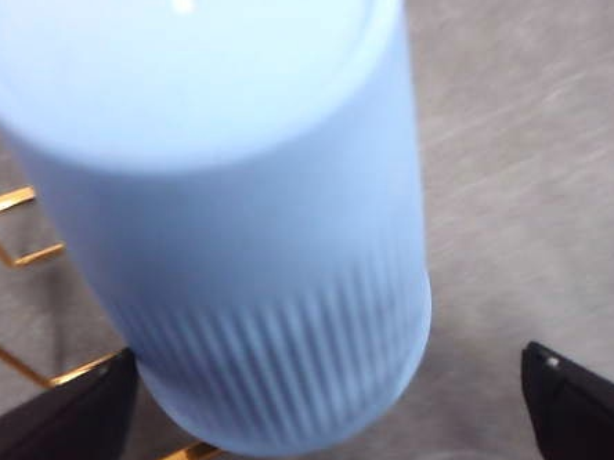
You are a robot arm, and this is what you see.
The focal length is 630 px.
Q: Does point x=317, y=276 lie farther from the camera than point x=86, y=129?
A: Yes
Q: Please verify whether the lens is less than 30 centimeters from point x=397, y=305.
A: Yes
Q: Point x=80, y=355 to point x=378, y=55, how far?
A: The real-world distance between point x=80, y=355 and point x=378, y=55 is approximately 18 centimeters.
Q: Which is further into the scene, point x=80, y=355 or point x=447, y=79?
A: Comparing point x=80, y=355 with point x=447, y=79, the object at greater depth is point x=447, y=79.
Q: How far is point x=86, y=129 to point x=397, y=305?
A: The estimated distance from point x=397, y=305 to point x=86, y=129 is 7 centimeters.
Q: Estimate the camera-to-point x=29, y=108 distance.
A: Point x=29, y=108 appears at a camera distance of 8 centimeters.
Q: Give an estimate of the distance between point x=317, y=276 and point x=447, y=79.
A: A straight line from point x=317, y=276 to point x=447, y=79 would be 23 centimeters long.
